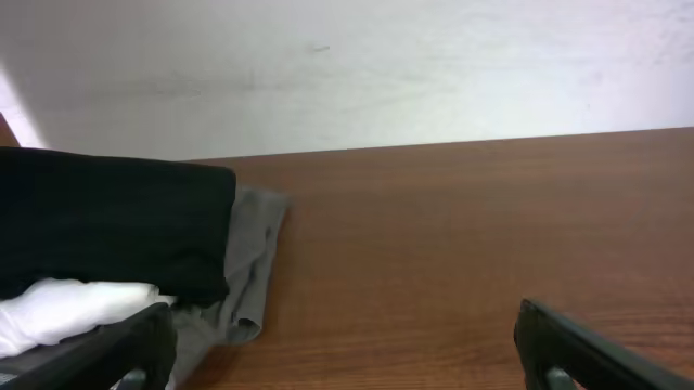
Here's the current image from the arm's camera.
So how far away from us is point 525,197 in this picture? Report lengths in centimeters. 45.0 centimeters
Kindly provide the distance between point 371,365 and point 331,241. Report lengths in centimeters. 15.8 centimeters
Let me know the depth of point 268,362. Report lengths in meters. 0.271 meters
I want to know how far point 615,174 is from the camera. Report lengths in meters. 0.484 meters
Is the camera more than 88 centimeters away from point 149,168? No
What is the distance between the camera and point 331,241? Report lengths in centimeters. 39.7 centimeters
